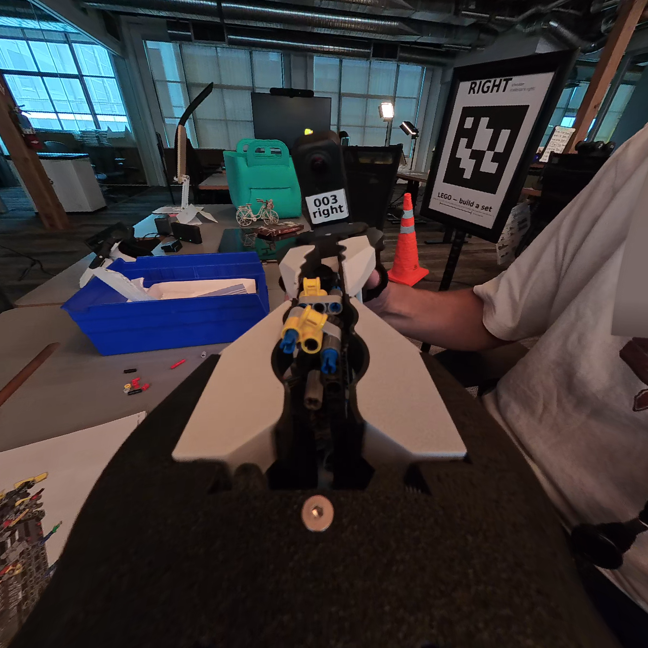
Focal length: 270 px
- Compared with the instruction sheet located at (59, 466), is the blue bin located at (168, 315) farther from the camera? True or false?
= true
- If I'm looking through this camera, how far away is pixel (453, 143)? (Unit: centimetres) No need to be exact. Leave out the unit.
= 64
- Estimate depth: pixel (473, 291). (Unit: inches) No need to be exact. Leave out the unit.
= 17
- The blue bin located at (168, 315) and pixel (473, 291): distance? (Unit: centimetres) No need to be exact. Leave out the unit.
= 48
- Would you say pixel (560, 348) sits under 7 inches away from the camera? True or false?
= false
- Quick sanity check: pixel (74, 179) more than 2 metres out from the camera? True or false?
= true
